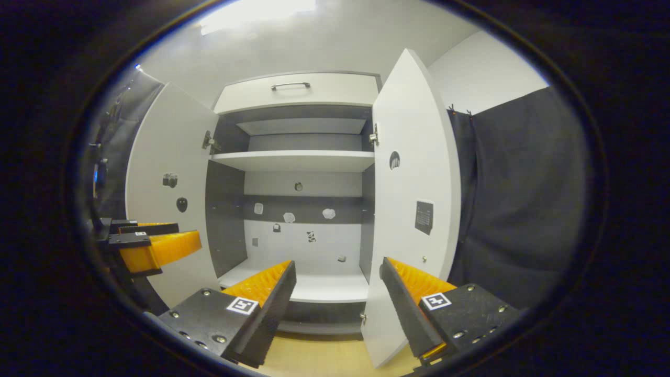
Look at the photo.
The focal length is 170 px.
<question>Relative to the spot at pixel column 277, row 268, how far back does the spot at pixel column 242, row 135 sit? (Unit: centimeters) A rough figure will do.</question>
<answer>32 cm</answer>
<question>Relative to the spot at pixel column 277, row 306, how far back does the spot at pixel column 277, row 233 sit? (Unit: centimeters) A rough figure will do.</question>
<answer>44 cm</answer>
<question>Relative to the spot at pixel column 455, row 190, how far back does the drawer seen at column 298, row 91 sit? (Unit: centimeters) A rough figure will do.</question>
<answer>20 cm</answer>
<question>Relative to the spot at pixel column 366, row 106, how far back does the spot at pixel column 451, row 114 sit? (Unit: centimeters) A rough figure will do.</question>
<answer>38 cm</answer>
